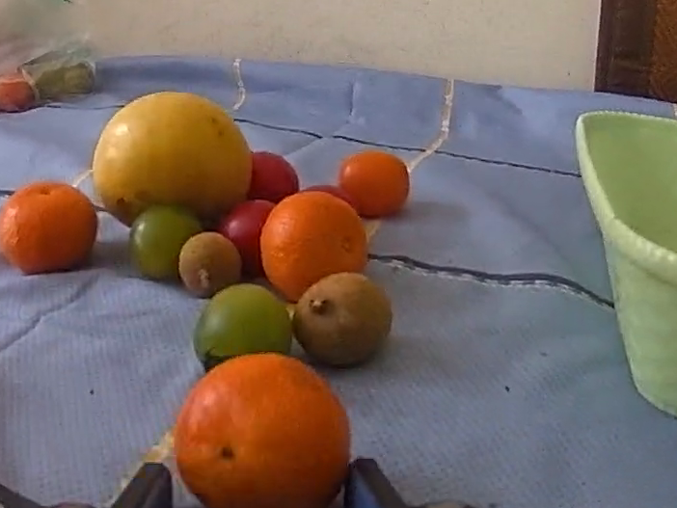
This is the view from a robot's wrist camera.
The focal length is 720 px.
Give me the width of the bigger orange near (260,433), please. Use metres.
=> roughly 0.036 metres
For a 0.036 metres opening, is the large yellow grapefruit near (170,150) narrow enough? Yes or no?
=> no
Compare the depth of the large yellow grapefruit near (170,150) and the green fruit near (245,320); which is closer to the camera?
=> the green fruit
